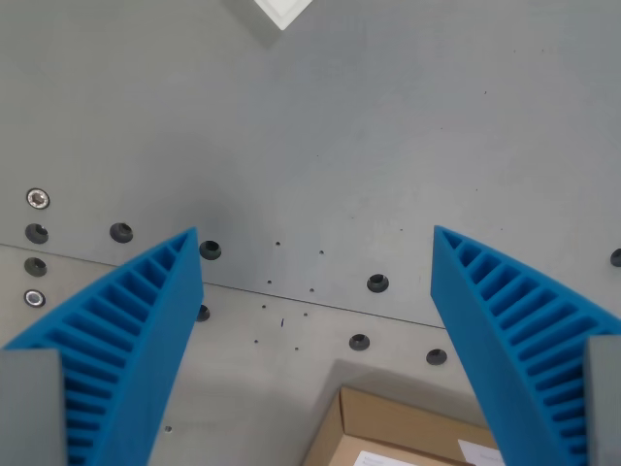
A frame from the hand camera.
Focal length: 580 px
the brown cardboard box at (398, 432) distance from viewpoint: 500 millimetres.
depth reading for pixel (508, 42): 405 millimetres.
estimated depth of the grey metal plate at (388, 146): 437 millimetres.
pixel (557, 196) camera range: 455 millimetres.
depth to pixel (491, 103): 423 millimetres.
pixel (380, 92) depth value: 419 millimetres.
